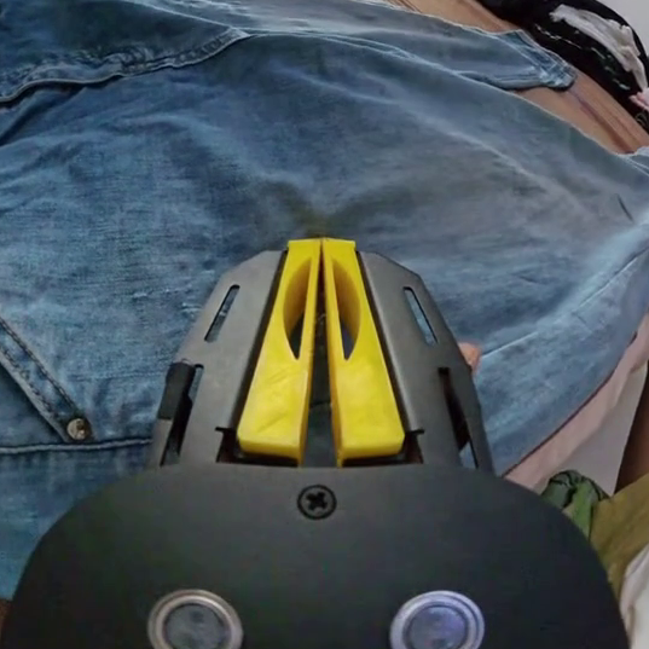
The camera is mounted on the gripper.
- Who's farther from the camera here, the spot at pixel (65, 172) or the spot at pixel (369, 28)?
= spot at pixel (369, 28)
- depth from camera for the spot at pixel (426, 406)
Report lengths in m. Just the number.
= 0.075
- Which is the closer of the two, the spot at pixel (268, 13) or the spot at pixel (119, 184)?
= spot at pixel (119, 184)
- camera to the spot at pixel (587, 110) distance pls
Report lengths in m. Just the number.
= 0.487
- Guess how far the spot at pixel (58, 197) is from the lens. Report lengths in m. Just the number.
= 0.136
